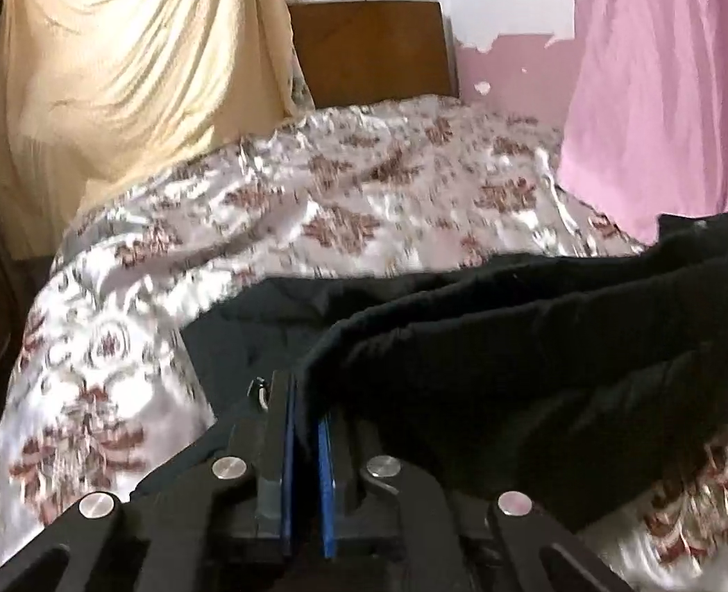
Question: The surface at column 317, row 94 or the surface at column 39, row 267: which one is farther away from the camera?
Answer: the surface at column 317, row 94

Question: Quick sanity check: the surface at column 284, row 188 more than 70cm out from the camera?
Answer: yes

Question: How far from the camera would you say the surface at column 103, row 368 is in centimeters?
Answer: about 44.1cm

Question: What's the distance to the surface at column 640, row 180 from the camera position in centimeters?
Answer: about 80.3cm

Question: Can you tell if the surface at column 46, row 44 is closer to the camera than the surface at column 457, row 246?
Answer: no

